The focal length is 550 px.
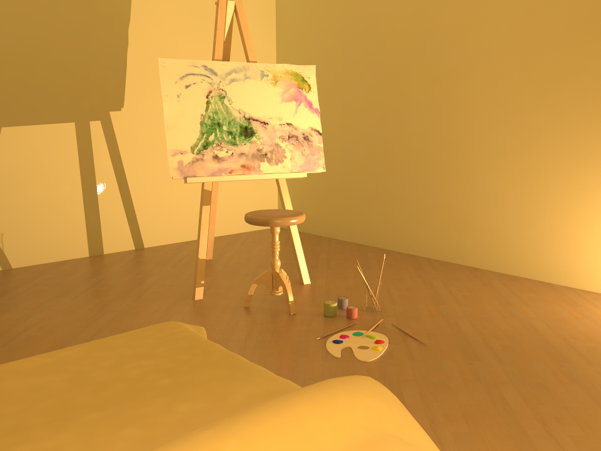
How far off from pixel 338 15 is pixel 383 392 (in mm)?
4210

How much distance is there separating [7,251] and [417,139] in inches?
127

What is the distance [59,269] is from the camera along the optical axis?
4.10 metres

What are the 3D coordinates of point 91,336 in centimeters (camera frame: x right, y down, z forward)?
(-105, 56, 279)

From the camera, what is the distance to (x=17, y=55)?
3992 millimetres

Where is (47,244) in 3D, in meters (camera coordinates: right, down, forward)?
(-1.96, 0.15, 4.30)

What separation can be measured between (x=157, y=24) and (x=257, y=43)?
3.47 ft

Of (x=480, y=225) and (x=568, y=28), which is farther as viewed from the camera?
(x=480, y=225)

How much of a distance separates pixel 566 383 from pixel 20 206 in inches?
148

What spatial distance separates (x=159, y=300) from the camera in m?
3.37

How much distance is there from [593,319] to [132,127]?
3.65 m

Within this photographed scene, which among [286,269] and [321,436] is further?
[286,269]

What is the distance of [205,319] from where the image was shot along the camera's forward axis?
303cm

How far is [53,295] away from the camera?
11.4 ft

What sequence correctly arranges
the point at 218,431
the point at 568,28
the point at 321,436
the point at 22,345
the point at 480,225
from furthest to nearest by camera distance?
the point at 480,225 → the point at 568,28 → the point at 22,345 → the point at 321,436 → the point at 218,431

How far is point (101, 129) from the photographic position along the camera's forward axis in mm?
4461

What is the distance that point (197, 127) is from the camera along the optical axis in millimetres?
3361

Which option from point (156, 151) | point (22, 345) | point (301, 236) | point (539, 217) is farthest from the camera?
point (301, 236)

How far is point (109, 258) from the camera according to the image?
4.45m

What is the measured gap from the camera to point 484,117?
3927 mm

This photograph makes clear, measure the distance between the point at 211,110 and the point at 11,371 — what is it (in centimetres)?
228

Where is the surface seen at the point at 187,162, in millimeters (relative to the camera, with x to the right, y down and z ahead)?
(-677, -378, 3317)

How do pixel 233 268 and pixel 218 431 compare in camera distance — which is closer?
pixel 218 431
